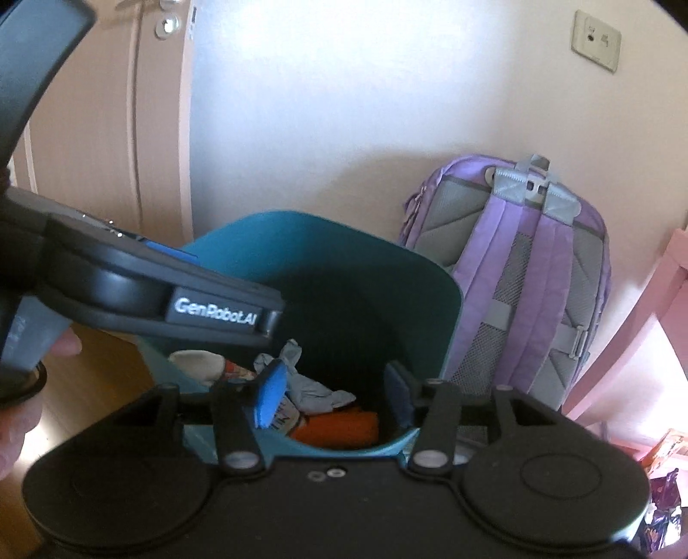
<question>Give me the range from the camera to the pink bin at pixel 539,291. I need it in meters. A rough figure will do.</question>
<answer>not in this picture</answer>
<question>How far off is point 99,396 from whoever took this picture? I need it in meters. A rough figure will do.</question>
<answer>0.76 m</answer>
